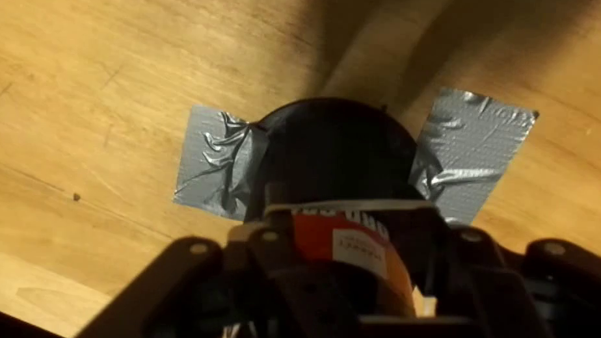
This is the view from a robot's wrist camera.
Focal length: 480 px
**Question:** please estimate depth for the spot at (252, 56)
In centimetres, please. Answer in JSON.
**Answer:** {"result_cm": 22.9}

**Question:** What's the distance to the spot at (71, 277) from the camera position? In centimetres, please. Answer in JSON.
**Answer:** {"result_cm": 33.2}

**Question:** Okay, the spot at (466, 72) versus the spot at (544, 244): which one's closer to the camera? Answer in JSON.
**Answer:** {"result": "spot at (544, 244)"}

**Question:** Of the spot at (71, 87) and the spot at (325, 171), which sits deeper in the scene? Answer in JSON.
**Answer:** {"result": "spot at (71, 87)"}

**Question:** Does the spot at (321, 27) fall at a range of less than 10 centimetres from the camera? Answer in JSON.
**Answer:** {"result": false}

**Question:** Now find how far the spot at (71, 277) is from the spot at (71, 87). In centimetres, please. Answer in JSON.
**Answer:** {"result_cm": 15.5}

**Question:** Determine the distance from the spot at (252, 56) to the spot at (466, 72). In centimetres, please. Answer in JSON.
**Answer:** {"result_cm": 10.1}

